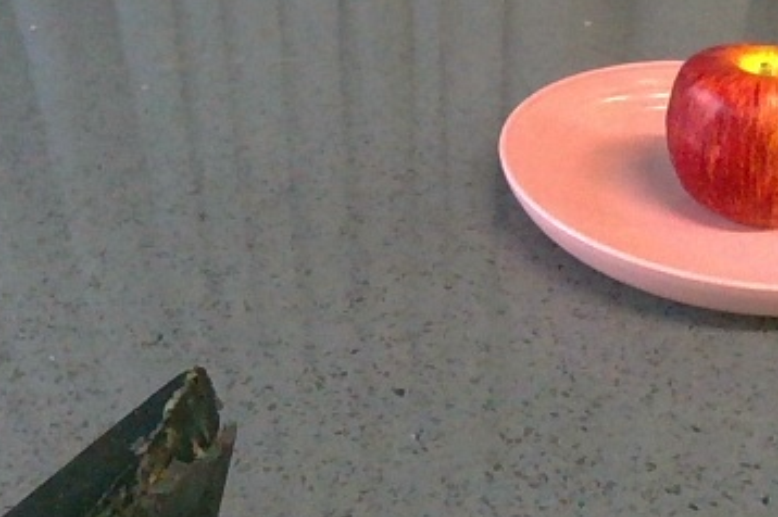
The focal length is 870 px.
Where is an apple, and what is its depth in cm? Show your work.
Position in the image: (761, 129)
Endpoints: (759, 44), (759, 227)
Size in the image = 227 - 44 = 183 px
Physical size ≈ 7.1 cm
Depth = focal length × physical size / size in the image = 870 × 7.1 / 183 = 33.8 cm
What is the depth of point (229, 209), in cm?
36.7
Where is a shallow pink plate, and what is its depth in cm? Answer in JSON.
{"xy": [583, 150], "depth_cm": 39.6}
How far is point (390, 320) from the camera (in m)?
0.301
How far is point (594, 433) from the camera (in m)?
0.255
